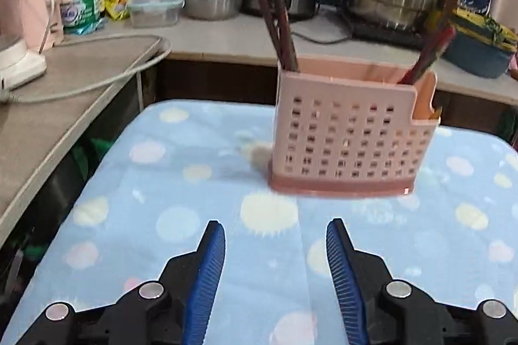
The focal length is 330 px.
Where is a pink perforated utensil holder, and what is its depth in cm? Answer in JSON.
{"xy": [348, 138], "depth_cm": 33.5}
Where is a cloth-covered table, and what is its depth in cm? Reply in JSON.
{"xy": [178, 223], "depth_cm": 32.0}
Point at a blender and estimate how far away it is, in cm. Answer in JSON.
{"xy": [7, 26], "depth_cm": 43.4}
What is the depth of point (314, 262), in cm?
29.6
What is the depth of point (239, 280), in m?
0.273
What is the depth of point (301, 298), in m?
0.262
